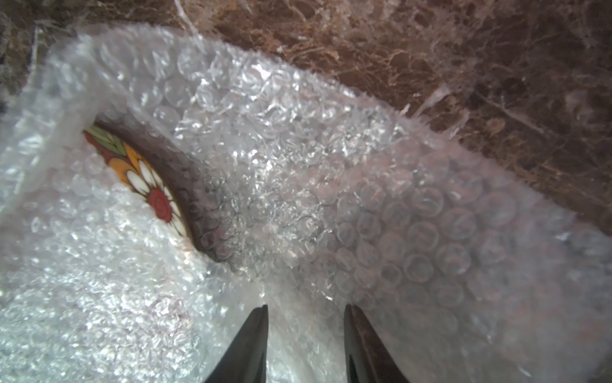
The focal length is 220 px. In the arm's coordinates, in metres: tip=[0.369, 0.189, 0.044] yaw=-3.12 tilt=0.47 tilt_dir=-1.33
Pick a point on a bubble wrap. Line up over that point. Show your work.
Bubble wrap: pixel (324, 242)
Going straight down, the gripper lands at: (308, 296)
Error right in the image ≈ 0.009 m
Error up in the image ≈ 0.028 m
Image right, in the arm's axes = (cos(yaw), sin(yaw)) = (cos(-3.12), sin(-3.12)) = (-1.000, -0.022)
Image up, in the arm's axes = (-sin(yaw), cos(yaw)) = (0.022, -1.000)
Move = error right · image right + error up · image up = 0.009 · (-1.000, -0.022) + 0.028 · (0.022, -1.000) = (-0.008, -0.028) m
Target = tip + move = (0.369, 0.189) + (-0.008, -0.028) = (0.361, 0.161) m
Distance to move = √((-0.008)² + (-0.028)²) = 0.029 m
Lined up before moving (within 0.02 m)? 0.029 ≥ 0.02, so no
